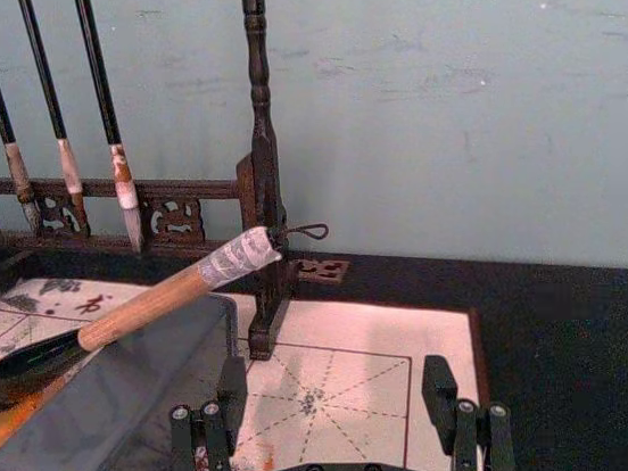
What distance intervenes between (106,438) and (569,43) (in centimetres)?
37.4

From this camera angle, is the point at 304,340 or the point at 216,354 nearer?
the point at 216,354

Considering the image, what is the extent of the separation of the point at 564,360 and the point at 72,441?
276 millimetres

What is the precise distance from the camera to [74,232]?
34.2 centimetres

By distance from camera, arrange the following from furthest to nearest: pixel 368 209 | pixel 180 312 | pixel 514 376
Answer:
1. pixel 368 209
2. pixel 514 376
3. pixel 180 312

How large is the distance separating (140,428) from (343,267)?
24.3 cm

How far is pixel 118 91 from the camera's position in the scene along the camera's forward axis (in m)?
0.416

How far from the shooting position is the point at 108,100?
0.283 metres

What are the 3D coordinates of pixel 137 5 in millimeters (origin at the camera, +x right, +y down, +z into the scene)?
(-151, -197, 377)

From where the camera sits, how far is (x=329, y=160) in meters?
0.400

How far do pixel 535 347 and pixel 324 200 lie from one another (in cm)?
21.2

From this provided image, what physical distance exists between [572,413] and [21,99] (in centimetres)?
53.1

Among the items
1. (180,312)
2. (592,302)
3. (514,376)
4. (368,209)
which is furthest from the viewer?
(368,209)

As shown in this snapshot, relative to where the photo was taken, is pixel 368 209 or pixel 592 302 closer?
pixel 592 302

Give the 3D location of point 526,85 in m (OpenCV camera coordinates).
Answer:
(0.162, -0.115, 0.339)

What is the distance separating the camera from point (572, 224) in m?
0.376

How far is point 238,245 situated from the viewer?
0.169 meters

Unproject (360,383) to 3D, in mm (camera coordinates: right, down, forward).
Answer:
(28, 90, 273)

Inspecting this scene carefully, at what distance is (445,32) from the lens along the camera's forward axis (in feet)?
1.100

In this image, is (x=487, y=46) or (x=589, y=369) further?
(x=487, y=46)

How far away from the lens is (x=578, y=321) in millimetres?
316

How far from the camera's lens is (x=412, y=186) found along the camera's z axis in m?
0.393

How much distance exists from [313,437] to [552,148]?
284 mm
